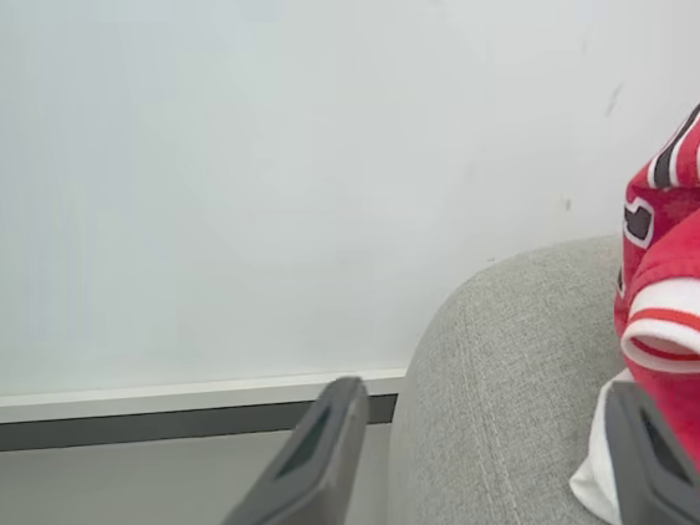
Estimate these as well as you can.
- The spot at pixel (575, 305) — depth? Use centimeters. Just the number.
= 25.1
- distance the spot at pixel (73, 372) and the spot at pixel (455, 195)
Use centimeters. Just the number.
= 41.2
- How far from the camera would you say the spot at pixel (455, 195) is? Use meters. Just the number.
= 0.553
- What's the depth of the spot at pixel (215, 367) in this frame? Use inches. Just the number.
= 25.6
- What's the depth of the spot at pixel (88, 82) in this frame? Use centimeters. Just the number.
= 52.5
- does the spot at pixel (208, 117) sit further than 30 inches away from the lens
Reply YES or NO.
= NO
